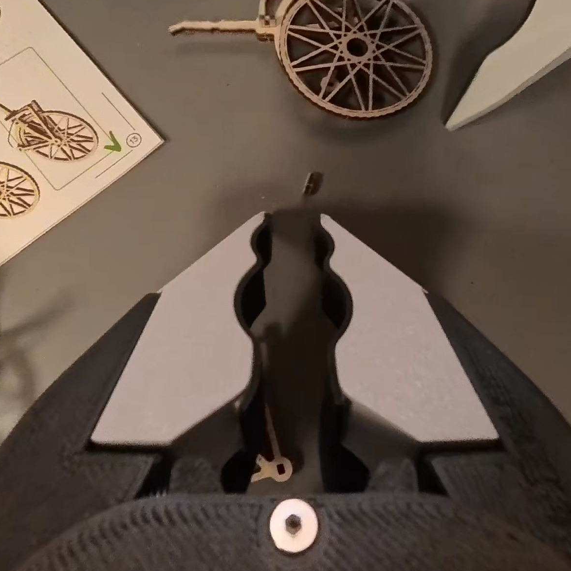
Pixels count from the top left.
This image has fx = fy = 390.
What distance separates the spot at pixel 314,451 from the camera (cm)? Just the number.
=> 14.0
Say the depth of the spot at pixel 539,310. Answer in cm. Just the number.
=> 14.6
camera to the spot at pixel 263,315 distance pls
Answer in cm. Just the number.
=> 14.8
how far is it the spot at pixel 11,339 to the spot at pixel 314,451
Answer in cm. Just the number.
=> 11.7
